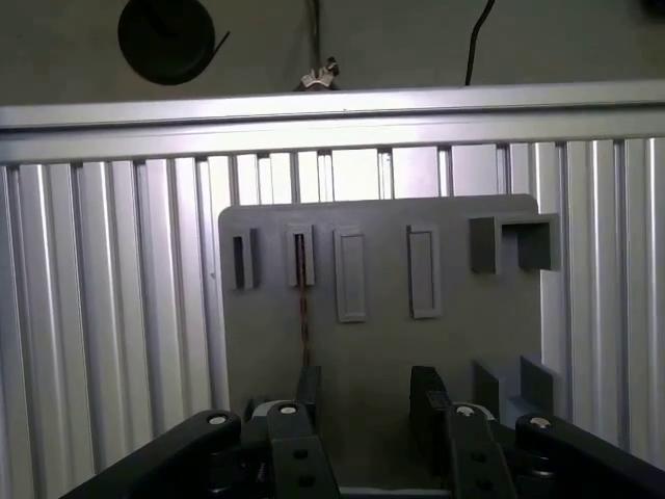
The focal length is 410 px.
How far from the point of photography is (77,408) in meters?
0.267

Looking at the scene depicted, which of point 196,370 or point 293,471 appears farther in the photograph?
point 196,370

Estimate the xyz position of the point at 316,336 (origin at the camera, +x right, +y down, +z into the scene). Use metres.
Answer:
(-0.011, 0.053, 0.264)

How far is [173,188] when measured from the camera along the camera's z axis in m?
0.265

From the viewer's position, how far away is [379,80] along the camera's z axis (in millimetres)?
1070

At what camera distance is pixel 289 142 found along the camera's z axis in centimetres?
26.5

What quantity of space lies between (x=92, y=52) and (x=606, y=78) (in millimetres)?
1359

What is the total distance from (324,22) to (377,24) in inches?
5.45

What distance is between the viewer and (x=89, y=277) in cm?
26.5

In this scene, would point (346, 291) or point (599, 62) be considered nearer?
point (346, 291)

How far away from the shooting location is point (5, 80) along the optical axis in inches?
41.08

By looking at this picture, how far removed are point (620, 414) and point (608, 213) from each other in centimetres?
13.9

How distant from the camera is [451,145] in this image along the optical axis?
0.270 meters

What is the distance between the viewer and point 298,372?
10.41 inches

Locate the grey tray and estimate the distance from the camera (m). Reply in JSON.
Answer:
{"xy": [500, 333], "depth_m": 0.269}

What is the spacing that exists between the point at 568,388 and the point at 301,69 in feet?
3.267

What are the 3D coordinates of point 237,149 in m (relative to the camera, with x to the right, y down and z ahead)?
(-0.062, -0.067, 0.264)

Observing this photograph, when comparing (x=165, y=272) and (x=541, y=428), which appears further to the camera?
(x=165, y=272)
